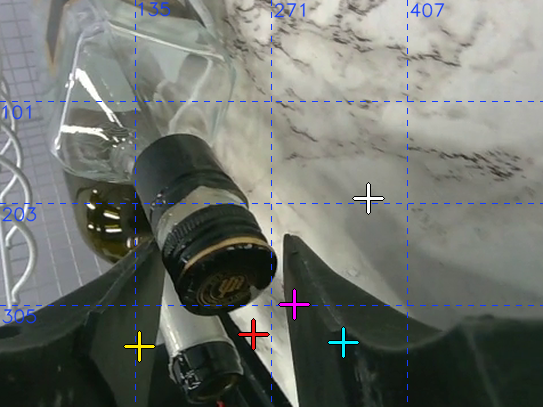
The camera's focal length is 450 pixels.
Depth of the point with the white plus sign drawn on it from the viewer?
Depth: 5.6 inches.
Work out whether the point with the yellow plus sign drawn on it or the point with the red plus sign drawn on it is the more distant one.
That would be the point with the red plus sign drawn on it.
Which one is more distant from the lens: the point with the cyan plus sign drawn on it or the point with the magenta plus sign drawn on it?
My answer is the point with the magenta plus sign drawn on it.
